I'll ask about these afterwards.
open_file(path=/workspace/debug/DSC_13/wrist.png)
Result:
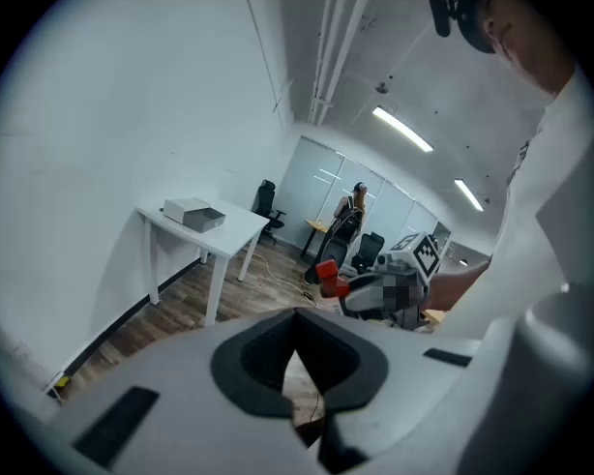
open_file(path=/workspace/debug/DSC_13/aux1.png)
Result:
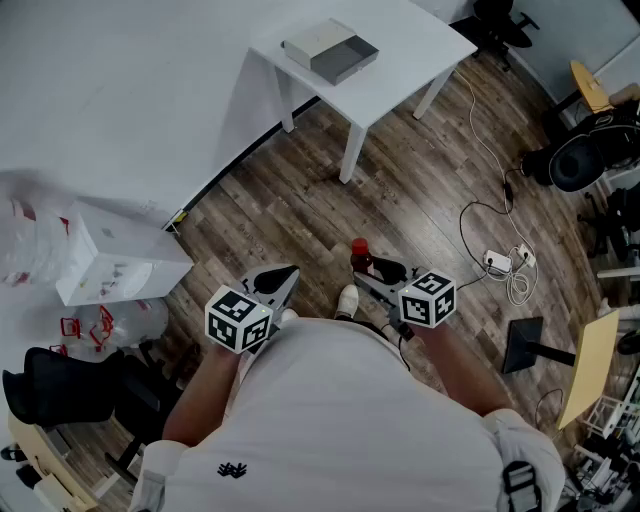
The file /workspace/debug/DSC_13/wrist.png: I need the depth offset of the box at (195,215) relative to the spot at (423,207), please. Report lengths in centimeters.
My estimate is -257 centimeters.
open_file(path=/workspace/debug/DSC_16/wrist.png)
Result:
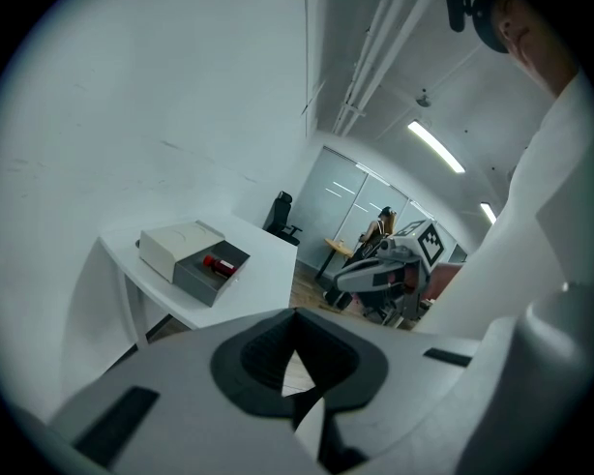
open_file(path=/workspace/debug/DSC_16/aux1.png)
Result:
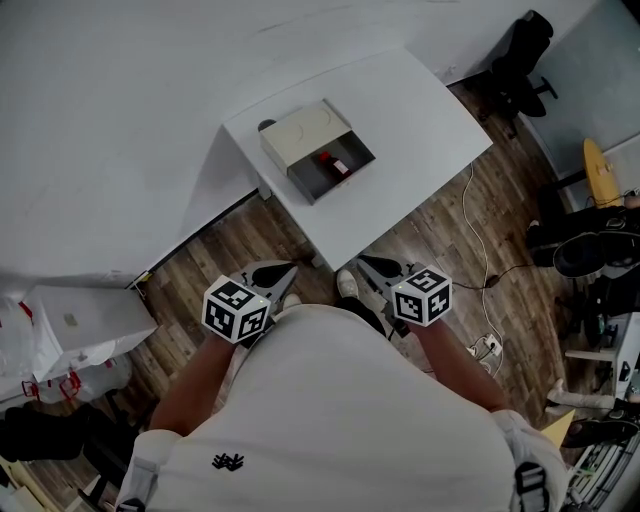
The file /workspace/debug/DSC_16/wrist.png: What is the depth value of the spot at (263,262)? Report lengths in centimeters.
Roughly 62 centimeters.
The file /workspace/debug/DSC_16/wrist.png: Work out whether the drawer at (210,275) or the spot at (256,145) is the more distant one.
The spot at (256,145), I'd say.
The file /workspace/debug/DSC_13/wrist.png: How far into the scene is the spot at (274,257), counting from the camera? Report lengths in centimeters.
Estimated at 235 centimeters.
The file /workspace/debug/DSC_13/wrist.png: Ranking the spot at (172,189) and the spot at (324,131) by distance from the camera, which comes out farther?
That's the spot at (324,131).
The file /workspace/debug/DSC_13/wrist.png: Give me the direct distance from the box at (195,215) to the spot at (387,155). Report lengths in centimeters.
The distance is about 392 centimeters.
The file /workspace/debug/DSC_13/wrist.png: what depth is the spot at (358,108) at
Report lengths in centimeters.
I'd say 244 centimeters.
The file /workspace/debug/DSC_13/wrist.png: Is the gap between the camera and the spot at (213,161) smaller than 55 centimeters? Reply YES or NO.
NO.
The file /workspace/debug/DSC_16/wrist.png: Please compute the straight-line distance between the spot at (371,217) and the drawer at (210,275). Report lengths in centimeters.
~311 centimeters
